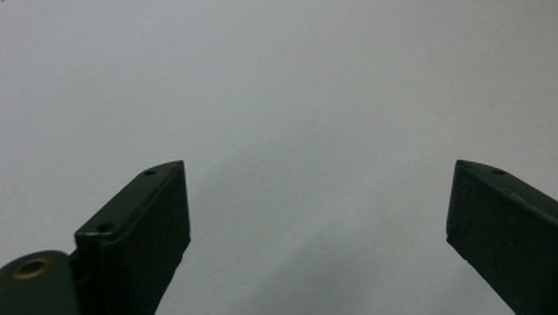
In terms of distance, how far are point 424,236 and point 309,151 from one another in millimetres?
67

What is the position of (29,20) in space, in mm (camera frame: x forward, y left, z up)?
(293, 205, 113)

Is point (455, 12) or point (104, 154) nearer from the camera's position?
point (104, 154)

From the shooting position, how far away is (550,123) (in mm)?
166

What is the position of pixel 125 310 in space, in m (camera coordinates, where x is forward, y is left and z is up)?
(0.068, 0.029, -0.029)

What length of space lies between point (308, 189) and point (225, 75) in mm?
98

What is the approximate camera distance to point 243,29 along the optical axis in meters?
0.245

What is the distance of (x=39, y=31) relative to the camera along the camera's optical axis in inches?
11.02

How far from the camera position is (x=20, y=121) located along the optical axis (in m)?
0.221

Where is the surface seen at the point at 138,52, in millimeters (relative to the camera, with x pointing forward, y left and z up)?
(246, 98, 73)

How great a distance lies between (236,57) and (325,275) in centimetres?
14.9

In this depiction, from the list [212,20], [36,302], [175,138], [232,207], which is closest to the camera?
[36,302]

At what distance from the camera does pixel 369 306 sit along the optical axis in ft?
0.437

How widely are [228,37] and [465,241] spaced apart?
0.201 metres

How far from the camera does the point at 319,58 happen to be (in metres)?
0.216

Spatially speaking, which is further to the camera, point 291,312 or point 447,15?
point 447,15

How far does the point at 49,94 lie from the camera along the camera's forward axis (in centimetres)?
23.2

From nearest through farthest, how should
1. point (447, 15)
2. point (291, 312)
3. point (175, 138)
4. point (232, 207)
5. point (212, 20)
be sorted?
point (291, 312) → point (232, 207) → point (175, 138) → point (447, 15) → point (212, 20)

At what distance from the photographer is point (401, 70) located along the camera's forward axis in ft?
0.658

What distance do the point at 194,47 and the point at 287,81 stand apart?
0.075 m

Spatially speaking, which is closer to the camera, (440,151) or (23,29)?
(440,151)

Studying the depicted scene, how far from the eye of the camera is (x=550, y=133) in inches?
6.42

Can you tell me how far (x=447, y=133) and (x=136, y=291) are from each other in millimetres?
157
